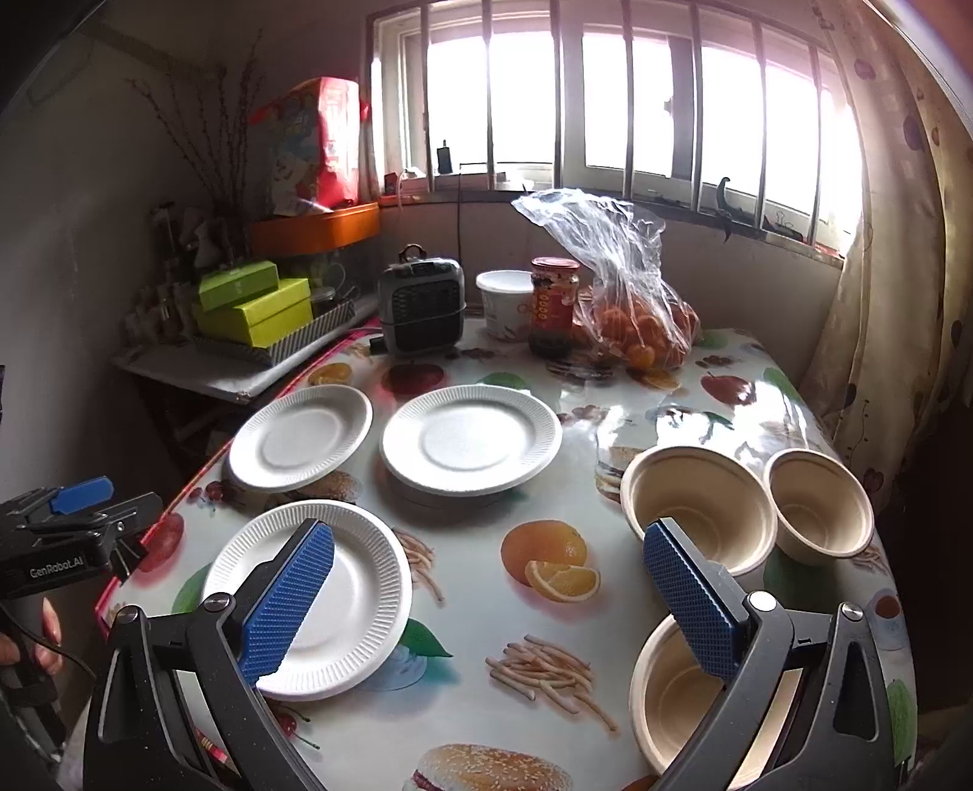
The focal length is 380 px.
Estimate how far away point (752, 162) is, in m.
0.507
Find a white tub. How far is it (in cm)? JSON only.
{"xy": [504, 300], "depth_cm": 53.1}
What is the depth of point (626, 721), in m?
0.159
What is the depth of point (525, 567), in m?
0.261
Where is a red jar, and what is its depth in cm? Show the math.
Position in the image: (553, 300)
Endpoints: (532, 307), (574, 309)
Apparent size = sqrt((574 - 532)^2 + (309 - 307)^2) = 42 px
Real size: about 5.7 cm
Depth = focal length * real size / apparent size = 380 * 5.7 / 42 = 51.6 cm
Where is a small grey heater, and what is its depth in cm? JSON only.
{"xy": [420, 303], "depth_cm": 47.9}
